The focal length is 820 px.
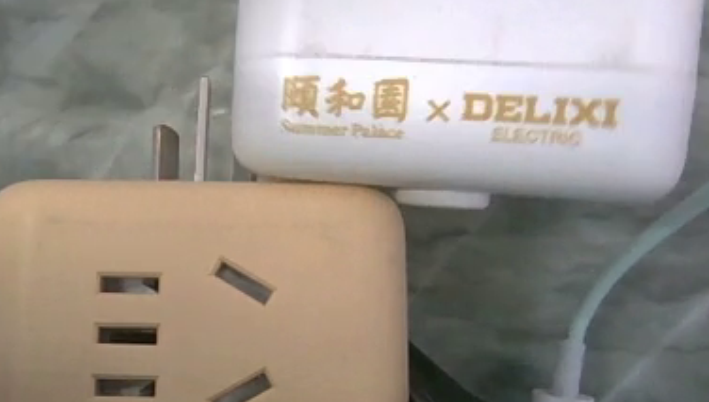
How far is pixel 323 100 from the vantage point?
0.330 feet

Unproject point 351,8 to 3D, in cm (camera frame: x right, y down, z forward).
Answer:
(-0.1, -2.3, 10.1)

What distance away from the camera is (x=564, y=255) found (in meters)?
0.16

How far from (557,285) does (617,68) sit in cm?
6.6

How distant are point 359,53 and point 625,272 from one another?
0.265 ft

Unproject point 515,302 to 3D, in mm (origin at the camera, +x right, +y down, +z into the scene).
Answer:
(29, 19, 158)

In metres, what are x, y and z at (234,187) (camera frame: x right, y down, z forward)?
(-0.016, -0.002, 0.104)

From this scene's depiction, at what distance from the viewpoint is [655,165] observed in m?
0.10

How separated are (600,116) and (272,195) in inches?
1.56

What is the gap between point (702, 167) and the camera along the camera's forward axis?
15.7 cm

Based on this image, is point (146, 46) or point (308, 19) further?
point (146, 46)

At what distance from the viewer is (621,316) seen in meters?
0.16

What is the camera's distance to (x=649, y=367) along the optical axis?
0.16m

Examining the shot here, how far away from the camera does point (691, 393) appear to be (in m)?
0.16

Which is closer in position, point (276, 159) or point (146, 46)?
point (276, 159)

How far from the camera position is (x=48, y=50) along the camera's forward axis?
162 mm

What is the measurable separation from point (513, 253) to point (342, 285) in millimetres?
64

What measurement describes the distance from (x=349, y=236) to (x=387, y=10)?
28 mm

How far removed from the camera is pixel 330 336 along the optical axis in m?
0.10

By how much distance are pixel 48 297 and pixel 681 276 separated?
113mm

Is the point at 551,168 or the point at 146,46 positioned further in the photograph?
the point at 146,46
